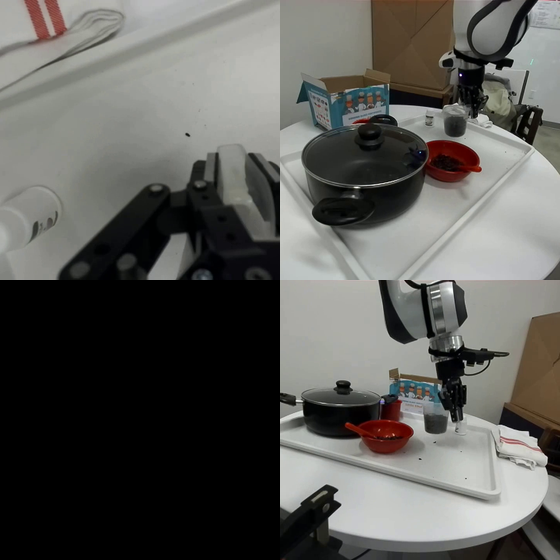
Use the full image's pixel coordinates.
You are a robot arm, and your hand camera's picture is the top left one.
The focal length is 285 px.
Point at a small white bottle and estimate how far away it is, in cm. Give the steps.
Location: (24, 218)
Opposite edges: (5, 202), (31, 242)
Apparent size = sqrt((31 - 5)^2 + (242 - 202)^2) = 48 px
Actual size: about 4.0 cm
Distance from the camera = focal length * actual size / apparent size = 285 * 4.0 / 48 = 23.8 cm
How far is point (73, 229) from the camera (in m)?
0.281
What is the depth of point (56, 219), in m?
0.279
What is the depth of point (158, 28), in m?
0.245
